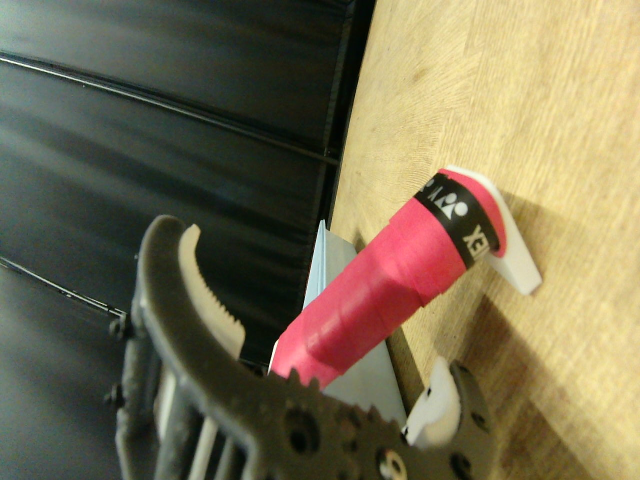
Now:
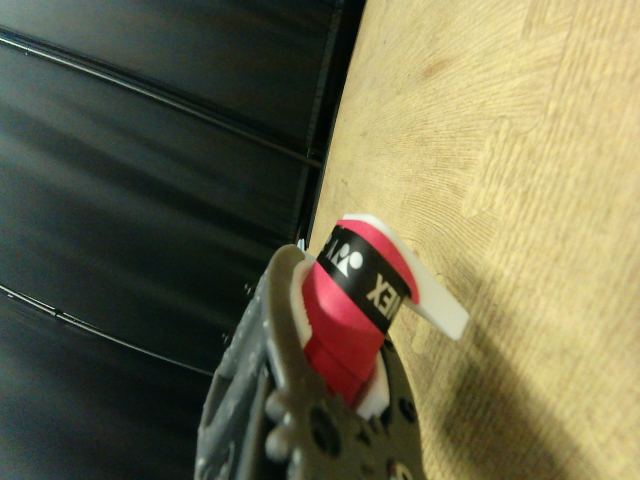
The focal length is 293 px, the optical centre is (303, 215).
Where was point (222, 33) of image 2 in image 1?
[244, 48]
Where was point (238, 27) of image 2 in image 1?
[258, 42]
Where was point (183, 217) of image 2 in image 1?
[214, 215]
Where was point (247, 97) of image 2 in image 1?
[268, 104]
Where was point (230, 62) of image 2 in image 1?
[252, 74]
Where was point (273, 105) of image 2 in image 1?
[292, 110]
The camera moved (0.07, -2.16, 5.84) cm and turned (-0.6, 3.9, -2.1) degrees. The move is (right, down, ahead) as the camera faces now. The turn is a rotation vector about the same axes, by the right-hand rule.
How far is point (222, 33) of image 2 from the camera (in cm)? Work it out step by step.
In image 1: (244, 48)
Lens distortion: small
Without the rotation = (244, 48) rotated by (0.6, -3.9, 2.1) degrees = (229, 39)
Shift in x = 229 − 222 = 7 px, too small to triangulate
Estimated depth ≈ 61.1 cm
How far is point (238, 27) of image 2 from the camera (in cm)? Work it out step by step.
In image 1: (258, 42)
Lens distortion: small
Without the rotation = (258, 42) rotated by (0.6, -3.9, 2.1) degrees = (244, 34)
Shift in y = 34 − 27 = 7 px, too small to triangulate
Estimated depth ≈ 60.8 cm
